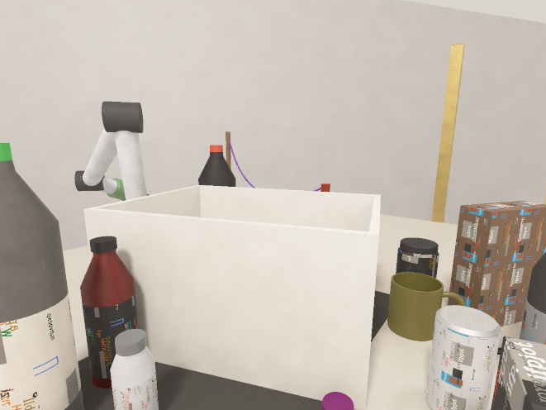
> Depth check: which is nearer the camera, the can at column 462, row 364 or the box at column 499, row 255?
can
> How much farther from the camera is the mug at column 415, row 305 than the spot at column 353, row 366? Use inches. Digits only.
5.4
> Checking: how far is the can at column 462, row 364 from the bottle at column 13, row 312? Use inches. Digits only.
17.7
